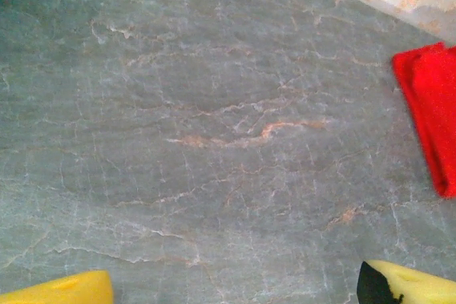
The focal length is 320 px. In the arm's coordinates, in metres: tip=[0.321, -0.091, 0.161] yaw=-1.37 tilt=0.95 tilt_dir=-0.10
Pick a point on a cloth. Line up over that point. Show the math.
Cloth: pixel (445, 82)
Going straight down, the gripper lands at: (153, 296)
Error right in the image ≈ 0.335 m
Error up in the image ≈ 0.254 m
Image right, in the arm's axes = (cos(yaw), sin(yaw)) = (cos(-1.37), sin(-1.37)) = (0.199, -0.980)
Image up, in the arm's axes = (-sin(yaw), cos(yaw)) = (0.980, 0.199)
Move = error right × image right + error up × image up = 0.335 × (0.199, -0.980) + 0.254 × (0.980, 0.199) = (0.316, -0.278) m
New position = tip + move = (0.321, -0.091) + (0.316, -0.278) = (0.637, -0.369) m
Distance to move = √(0.316² + (-0.278)²) = 0.421 m
Lined up before moving (within 0.02 m)? 0.421 ≥ 0.02, so no
